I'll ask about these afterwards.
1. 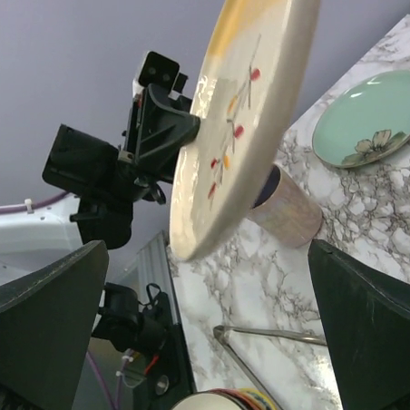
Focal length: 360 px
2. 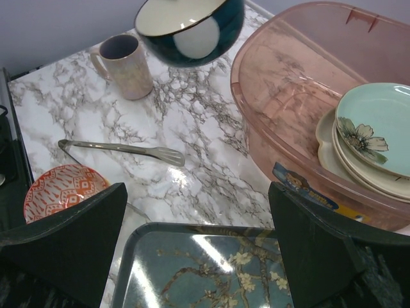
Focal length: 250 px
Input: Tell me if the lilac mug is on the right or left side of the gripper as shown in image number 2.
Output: left
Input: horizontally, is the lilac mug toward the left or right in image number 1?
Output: right
